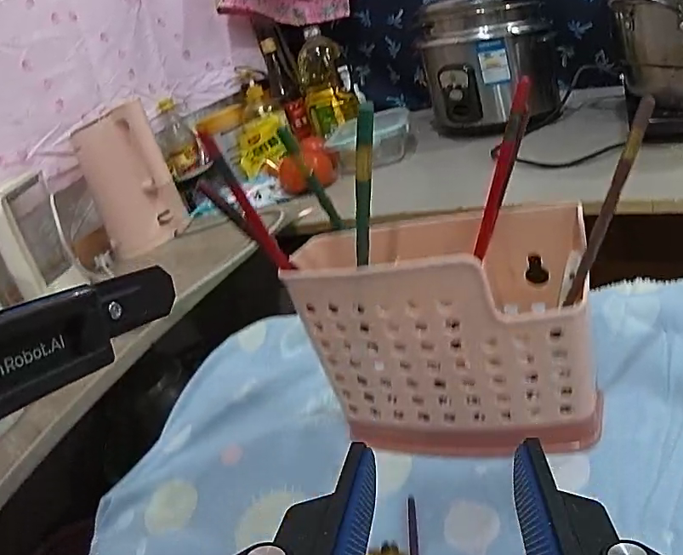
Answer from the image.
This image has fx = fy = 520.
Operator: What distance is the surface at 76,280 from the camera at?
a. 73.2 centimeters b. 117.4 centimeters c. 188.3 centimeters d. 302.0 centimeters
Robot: a.
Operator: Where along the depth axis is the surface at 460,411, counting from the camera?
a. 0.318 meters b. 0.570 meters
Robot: a.
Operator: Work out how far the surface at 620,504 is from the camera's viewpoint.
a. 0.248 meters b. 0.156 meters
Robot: a.
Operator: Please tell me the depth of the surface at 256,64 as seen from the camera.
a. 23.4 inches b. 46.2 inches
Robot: b.
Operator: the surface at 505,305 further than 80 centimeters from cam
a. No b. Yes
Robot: a.
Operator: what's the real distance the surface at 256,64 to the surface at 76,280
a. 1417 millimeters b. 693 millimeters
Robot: b.
